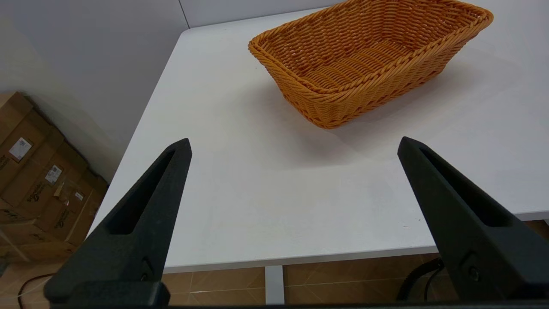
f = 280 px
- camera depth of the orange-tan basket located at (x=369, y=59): 48 centimeters
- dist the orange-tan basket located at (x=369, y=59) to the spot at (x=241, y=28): 31 centimeters
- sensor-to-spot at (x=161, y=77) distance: 54 centimeters
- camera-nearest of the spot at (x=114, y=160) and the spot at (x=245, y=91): the spot at (x=245, y=91)
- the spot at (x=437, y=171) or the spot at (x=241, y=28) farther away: the spot at (x=241, y=28)
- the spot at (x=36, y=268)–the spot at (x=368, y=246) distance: 137 centimeters
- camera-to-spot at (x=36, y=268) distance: 109 centimeters
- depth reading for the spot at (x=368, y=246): 27 centimeters
